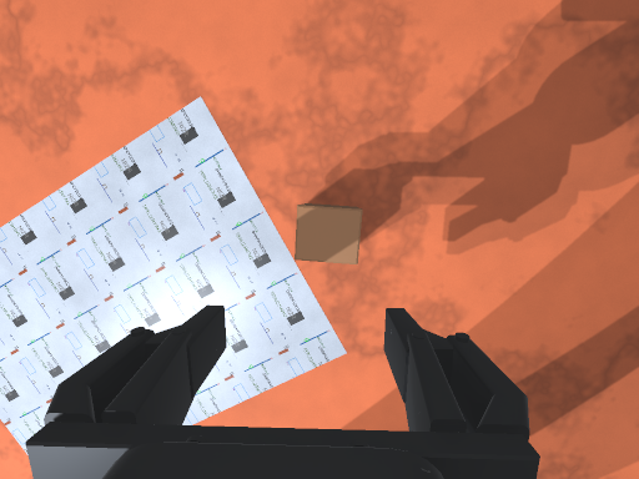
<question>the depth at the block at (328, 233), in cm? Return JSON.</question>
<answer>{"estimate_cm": 14.4}</answer>
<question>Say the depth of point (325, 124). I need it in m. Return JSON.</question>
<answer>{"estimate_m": 0.179}</answer>
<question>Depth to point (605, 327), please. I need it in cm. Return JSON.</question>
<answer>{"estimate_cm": 18.8}</answer>
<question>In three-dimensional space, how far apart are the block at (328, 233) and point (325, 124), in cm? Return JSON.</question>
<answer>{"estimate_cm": 8.2}</answer>
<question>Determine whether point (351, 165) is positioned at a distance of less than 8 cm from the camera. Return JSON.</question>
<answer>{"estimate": false}</answer>
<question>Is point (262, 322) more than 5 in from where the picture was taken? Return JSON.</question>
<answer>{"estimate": true}</answer>
